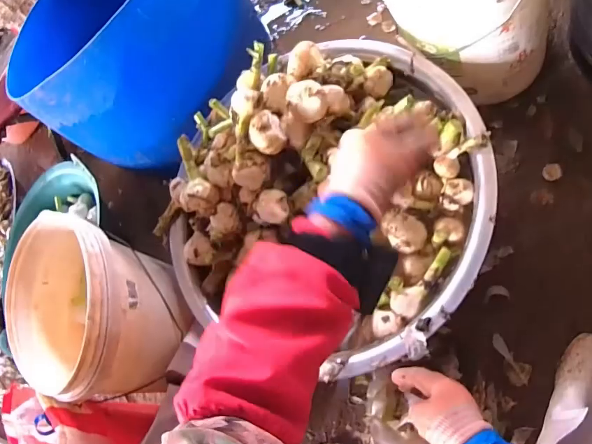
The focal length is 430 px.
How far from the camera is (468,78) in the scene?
0.663 meters

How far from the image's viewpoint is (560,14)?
2.309 ft

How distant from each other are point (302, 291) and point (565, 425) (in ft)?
1.385

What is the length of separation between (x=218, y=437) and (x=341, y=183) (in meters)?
0.235

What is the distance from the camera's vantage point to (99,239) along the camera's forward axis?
2.057 feet

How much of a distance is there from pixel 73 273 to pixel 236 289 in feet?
1.601

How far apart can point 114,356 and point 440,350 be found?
0.501 metres

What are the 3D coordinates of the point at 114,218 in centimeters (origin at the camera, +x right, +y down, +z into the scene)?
(-52.0, 1.3, 114.4)

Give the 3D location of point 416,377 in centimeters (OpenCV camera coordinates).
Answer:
(12.8, 18.5, 46.2)

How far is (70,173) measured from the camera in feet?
3.575

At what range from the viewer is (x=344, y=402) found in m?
0.738

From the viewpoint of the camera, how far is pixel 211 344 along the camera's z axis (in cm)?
33.2

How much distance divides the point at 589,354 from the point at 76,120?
39.15 inches

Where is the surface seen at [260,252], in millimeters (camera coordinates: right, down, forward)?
(-30, 26, 359)

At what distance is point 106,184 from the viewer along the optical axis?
3.910ft

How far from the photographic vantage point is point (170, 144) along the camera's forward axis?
2.692 feet

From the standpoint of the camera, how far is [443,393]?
0.417 m
